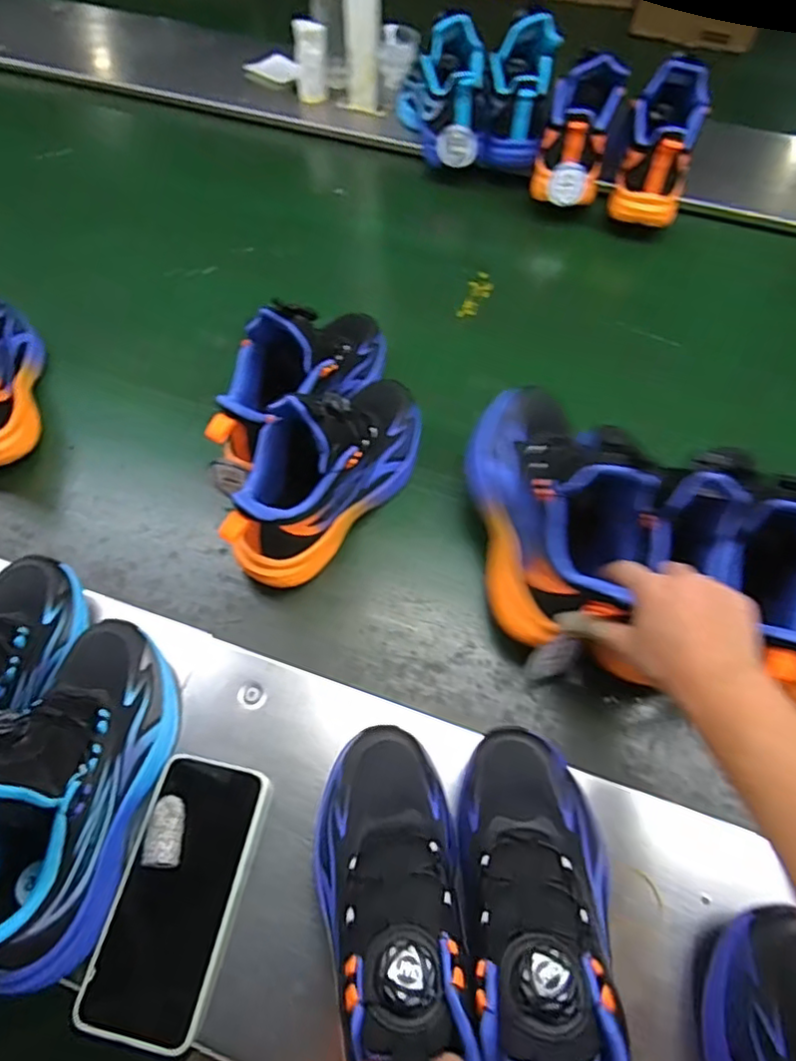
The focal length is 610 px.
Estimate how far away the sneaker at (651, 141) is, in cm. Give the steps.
Edges: (687, 56), (634, 226)
True size parallel to the image plane: about 22.4 cm
Apparent size = sqrt((687 - 634)^2 + (226 - 56)^2) = 178 px
Distance from the camera = focal length * true size / apparent size = 610 * 22.4 / 178 = 76.8 cm
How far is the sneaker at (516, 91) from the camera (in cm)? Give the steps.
Edges: (534, 8), (499, 171)
True size parallel to the image plane: about 22.2 cm
Apparent size = sqrt((534 - 499)^2 + (171 - 8)^2) = 167 px
Distance from the camera = focal length * true size / apparent size = 610 * 22.2 / 167 = 81.1 cm
